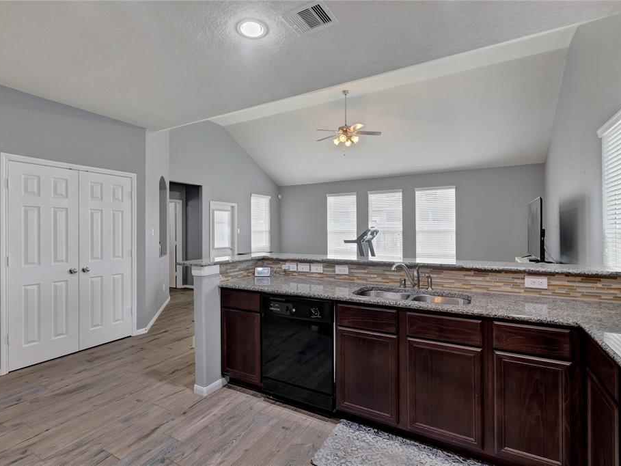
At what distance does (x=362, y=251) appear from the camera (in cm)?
718

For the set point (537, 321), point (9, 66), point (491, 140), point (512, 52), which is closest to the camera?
point (537, 321)

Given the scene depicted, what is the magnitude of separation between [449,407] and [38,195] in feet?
13.3

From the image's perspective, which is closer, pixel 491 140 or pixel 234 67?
pixel 234 67

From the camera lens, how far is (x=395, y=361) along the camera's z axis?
2061 mm

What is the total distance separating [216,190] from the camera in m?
7.03

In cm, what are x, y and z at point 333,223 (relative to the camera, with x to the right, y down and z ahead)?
(59, -25, 869)

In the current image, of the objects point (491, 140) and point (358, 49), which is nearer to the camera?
point (358, 49)

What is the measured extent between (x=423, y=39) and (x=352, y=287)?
6.18 feet

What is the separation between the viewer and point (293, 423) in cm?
229

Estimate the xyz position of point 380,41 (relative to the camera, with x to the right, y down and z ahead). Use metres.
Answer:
(0.50, -1.37, 2.32)

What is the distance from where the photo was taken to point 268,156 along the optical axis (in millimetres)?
7990

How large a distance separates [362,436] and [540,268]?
5.29 ft

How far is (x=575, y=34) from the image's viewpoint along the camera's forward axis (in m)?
3.82

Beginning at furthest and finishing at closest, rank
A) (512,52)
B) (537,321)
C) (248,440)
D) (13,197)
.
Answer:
1. (512,52)
2. (13,197)
3. (248,440)
4. (537,321)

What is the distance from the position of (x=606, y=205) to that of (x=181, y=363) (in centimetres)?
425

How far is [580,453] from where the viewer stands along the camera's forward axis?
1.66 m

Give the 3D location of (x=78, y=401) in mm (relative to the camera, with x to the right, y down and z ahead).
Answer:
(-1868, 1356, 2499)

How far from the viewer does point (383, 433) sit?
85.4 inches

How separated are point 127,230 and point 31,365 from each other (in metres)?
1.70

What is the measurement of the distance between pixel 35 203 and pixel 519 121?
6.95 meters

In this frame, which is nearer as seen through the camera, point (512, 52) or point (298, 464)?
point (298, 464)

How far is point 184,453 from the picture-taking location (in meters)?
1.95
